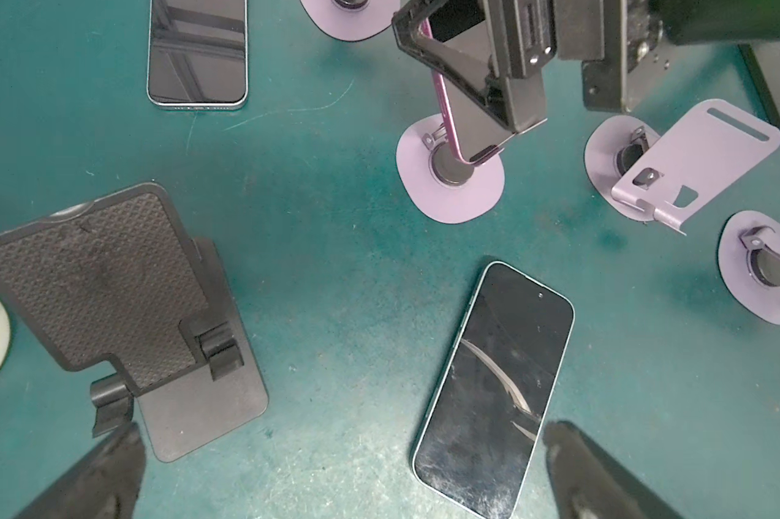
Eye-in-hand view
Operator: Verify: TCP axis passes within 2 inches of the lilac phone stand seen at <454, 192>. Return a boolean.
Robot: false
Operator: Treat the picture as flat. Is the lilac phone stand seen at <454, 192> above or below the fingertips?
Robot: above
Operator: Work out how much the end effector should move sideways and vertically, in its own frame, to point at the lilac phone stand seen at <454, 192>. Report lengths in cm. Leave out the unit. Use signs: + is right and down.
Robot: [8.9, 3.9]
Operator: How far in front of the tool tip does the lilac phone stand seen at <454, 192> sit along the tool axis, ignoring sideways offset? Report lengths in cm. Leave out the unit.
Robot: 22.5
